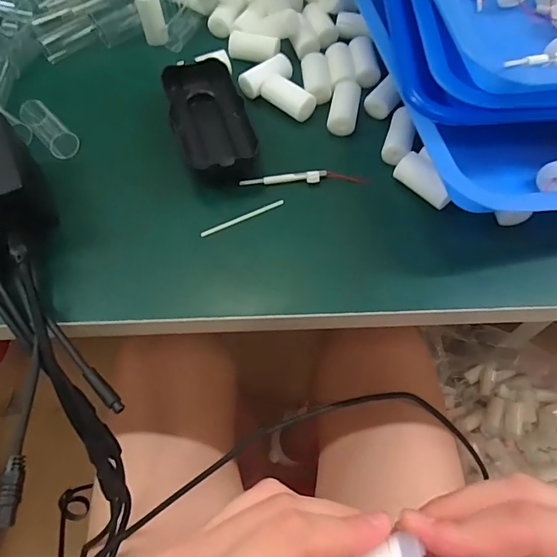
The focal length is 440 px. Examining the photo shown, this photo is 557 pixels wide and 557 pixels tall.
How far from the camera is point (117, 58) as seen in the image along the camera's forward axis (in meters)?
0.40

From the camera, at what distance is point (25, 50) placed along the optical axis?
382 millimetres

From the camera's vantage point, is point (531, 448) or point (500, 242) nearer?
point (500, 242)

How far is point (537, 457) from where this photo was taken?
0.58m

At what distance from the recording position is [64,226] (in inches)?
11.74

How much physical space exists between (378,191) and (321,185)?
4.0 centimetres

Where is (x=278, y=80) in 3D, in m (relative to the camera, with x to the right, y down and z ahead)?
(0.000, -0.153, 0.343)

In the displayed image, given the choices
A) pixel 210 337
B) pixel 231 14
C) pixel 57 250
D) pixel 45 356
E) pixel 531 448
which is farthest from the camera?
pixel 531 448

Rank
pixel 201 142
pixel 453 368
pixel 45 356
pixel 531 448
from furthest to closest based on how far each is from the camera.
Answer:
pixel 453 368
pixel 531 448
pixel 201 142
pixel 45 356

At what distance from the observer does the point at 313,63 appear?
35.6 cm

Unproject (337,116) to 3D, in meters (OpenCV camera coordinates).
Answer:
(0.043, -0.120, 0.327)

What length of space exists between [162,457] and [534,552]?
0.31 m

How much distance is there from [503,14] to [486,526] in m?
0.30

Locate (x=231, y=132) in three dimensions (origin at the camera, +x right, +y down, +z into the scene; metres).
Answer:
(-0.034, -0.108, 0.327)

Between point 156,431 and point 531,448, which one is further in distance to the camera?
point 531,448

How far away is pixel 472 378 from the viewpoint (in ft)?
2.22

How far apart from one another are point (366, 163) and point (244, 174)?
0.09 metres

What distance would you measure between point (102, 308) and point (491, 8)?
0.32 m

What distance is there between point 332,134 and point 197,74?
118 millimetres

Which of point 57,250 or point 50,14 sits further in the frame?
point 50,14

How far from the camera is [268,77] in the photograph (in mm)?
343

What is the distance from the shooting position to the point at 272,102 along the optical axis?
0.35m

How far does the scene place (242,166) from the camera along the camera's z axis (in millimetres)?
306
